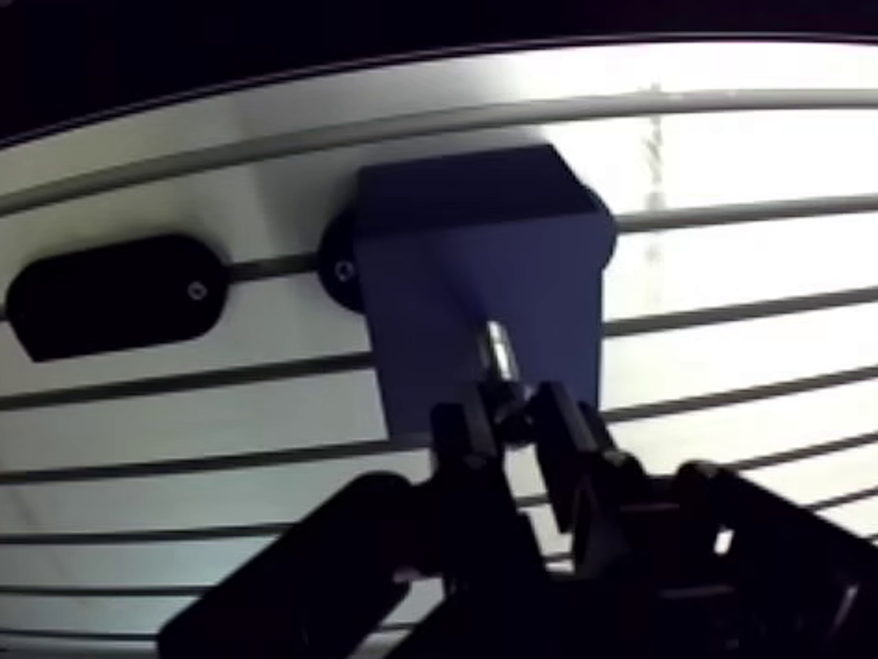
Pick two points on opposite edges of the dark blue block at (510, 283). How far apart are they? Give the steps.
Actual size ≈ 7.3 cm
Edge pixels: (364, 303), (600, 272)
Size in the image = √((600 − 364)² + (303 − 272)²) = 238 px
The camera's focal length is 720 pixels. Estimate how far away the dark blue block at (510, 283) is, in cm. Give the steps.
Depth = focal length × actual size ÷ size in the image = 720 × 7.3 ÷ 238 = 22.1 cm
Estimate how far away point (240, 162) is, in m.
0.267
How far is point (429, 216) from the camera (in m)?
0.214
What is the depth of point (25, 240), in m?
0.279
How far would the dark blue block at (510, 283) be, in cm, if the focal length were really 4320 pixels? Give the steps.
Depth = focal length × actual size ÷ size in the image = 4320 × 7.3 ÷ 238 = 132.5 cm
